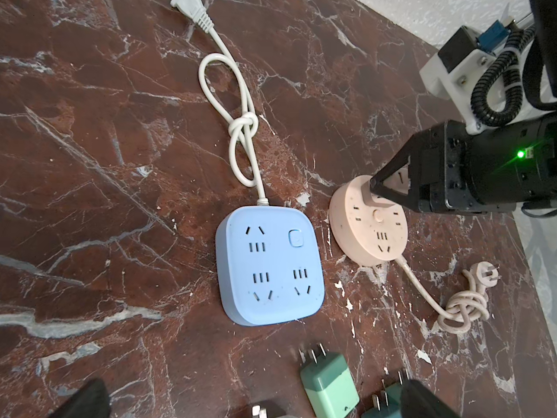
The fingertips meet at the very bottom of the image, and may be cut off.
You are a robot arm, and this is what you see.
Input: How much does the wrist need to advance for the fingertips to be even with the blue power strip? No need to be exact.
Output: about 152mm
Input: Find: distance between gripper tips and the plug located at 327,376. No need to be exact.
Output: about 191mm
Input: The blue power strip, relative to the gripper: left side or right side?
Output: right
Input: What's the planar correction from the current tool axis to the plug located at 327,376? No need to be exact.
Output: right by 64mm / down by 137mm
